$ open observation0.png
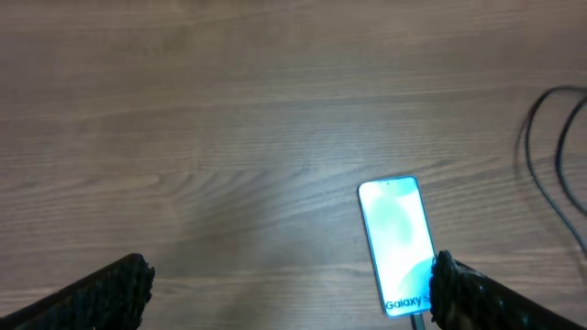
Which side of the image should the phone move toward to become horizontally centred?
left
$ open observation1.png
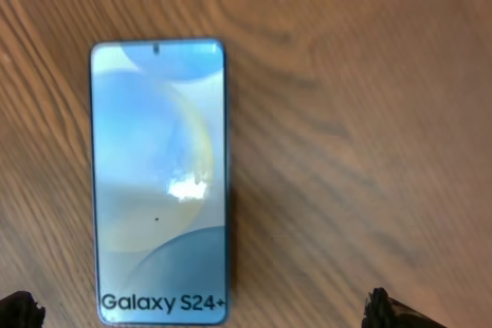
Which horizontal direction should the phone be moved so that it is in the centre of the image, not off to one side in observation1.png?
right
